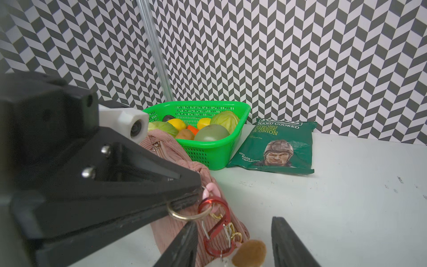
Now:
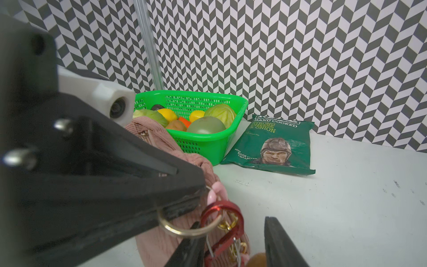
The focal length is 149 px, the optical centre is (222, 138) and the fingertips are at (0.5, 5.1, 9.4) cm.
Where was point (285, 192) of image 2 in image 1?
[287, 191]
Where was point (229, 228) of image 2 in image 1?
[221, 217]
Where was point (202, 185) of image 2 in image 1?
[198, 186]
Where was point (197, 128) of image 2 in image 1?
[203, 136]
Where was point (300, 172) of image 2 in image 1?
[300, 172]
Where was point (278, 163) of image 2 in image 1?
[280, 164]
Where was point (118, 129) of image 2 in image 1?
[136, 148]
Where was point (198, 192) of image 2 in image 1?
[195, 190]
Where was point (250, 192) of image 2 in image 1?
[254, 192]
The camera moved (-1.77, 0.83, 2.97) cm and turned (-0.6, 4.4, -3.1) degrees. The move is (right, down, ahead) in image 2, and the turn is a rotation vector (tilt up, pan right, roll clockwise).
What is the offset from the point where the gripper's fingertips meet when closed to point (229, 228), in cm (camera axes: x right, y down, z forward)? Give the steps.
Match in image 1: (221, 217)
Lens distortion: small
Without the rotation = (221, 217) rotated by (0.6, -4.4, 3.1) degrees = (205, 215)
Shift in x = 205 - 229 = -24 px
Pixels from centre = 205 - 222 = -17 px
Depth = (focal length * move right - pixels from centre * move ahead) / shift = (149 * (-1.77) - (-17) * 2.97) / (-24) = (-263.73 - (-50.49)) / (-24) = -213.24 / (-24) = 8.9 cm
Right of the camera ~ 0.4 cm
Down from the camera ~ 5.0 cm
Offset = (right, down, depth) - fingertips = (0.4, 5.0, 8.9) - (0.5, 5.1, 9.4) = (-0.1, -0.1, -0.5) cm
Between the fingers? yes
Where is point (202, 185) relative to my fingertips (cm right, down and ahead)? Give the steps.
Match in image 1: (198, 186)
Lens distortion: small
Without the rotation = (198, 186) rotated by (0.6, -4.4, 3.1) degrees = (184, 183)
Shift in x = 184 - 202 = -18 px
Pixels from centre = 184 - 222 = -38 px
Depth = (focal length * move right - pixels from centre * move ahead) / shift = (149 * (-1.77) - (-38) * 2.97) / (-18) = (-263.73 - (-112.86)) / (-18) = -150.87 / (-18) = 8.4 cm
Right of the camera = (x - centre x) * depth / focal length = (202 - 222) * 8.4 / 149 = -1.1 cm
Down from the camera = (y - centre y) * depth / focal length = (185 - 138) * 8.4 / 149 = 2.6 cm
Offset = (right, down, depth) - fingertips = (-1.1, 2.6, 8.4) - (0.5, 5.1, 9.4) = (-1.6, -2.5, -1.0) cm
Between the fingers? no
